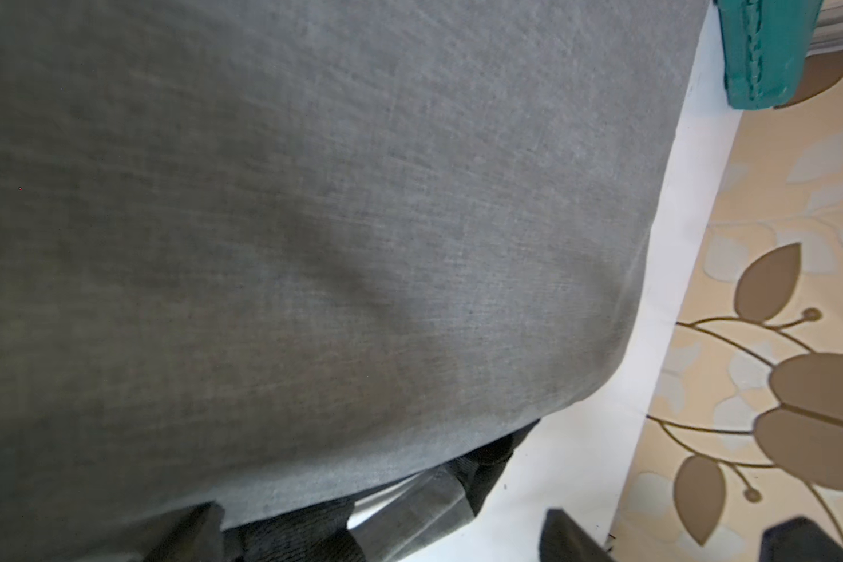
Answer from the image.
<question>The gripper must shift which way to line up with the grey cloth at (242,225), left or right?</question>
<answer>Left.</answer>
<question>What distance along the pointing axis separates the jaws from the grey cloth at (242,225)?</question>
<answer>0.012 m.</answer>
